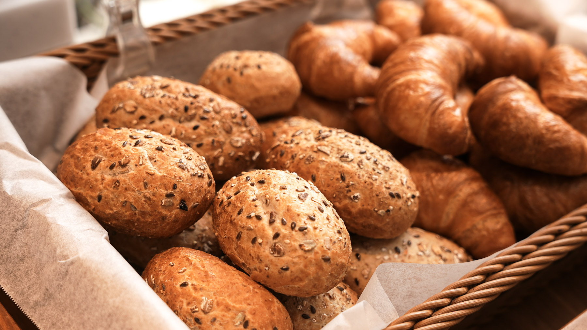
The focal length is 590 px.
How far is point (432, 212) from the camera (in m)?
0.438
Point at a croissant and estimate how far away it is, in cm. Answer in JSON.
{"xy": [427, 93], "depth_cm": 43.7}
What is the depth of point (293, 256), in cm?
31.4
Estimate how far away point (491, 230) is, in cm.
42.7
